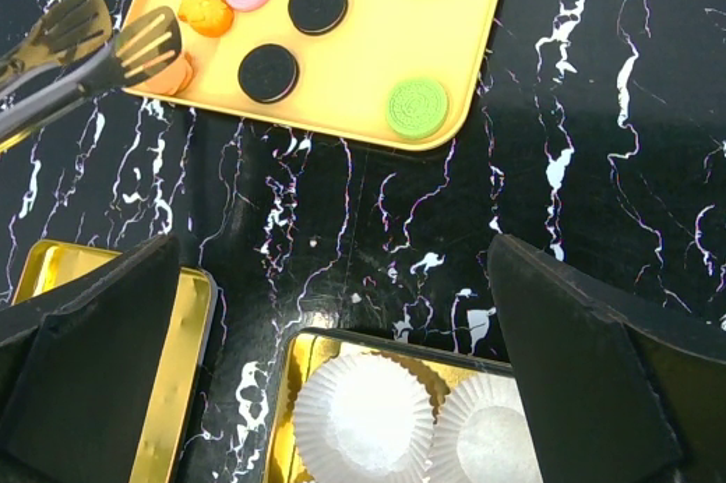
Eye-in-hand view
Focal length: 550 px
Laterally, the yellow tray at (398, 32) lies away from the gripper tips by 4.7 cm right.
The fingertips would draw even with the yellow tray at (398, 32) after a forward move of 25.9 cm.
